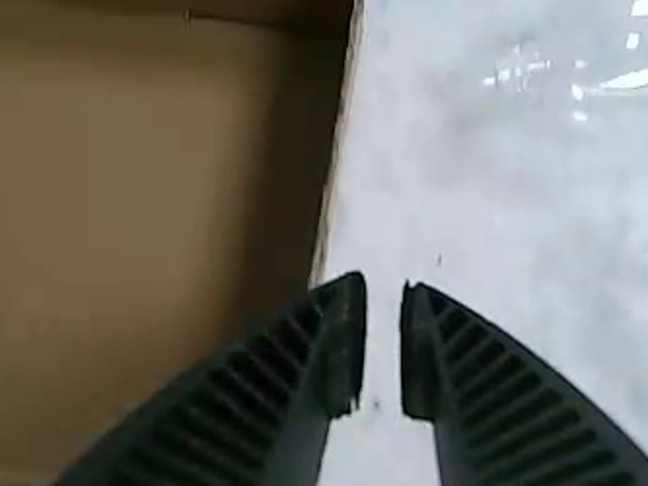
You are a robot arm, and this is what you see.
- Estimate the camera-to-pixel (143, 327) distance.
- about 0.212 metres
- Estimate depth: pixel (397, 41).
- about 0.255 metres
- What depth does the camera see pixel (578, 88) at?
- about 0.243 metres
